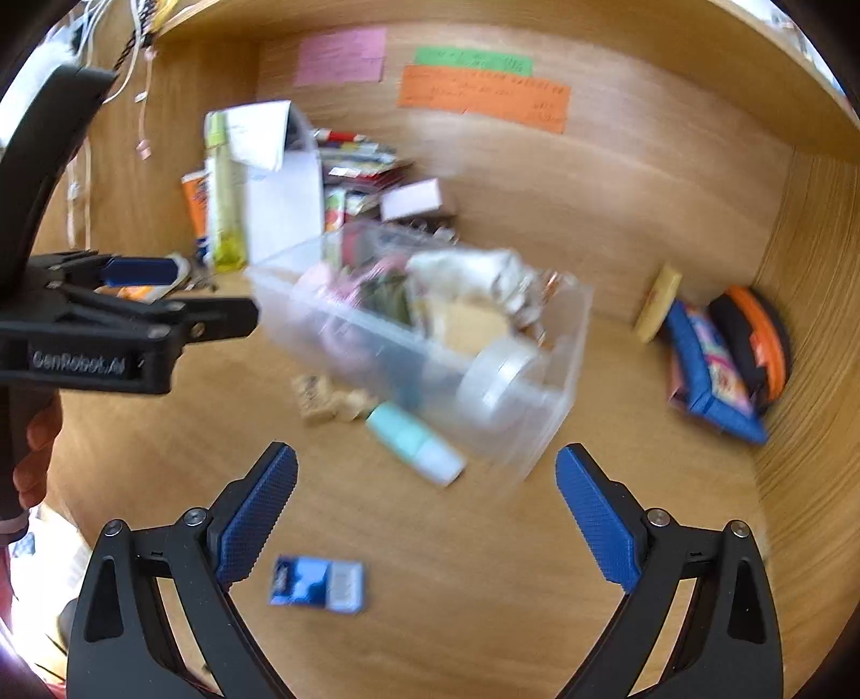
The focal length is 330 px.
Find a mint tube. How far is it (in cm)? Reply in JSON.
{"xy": [414, 441], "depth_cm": 20.8}
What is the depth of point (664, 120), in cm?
23.3
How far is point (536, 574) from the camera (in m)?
0.154
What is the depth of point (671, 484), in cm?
20.2
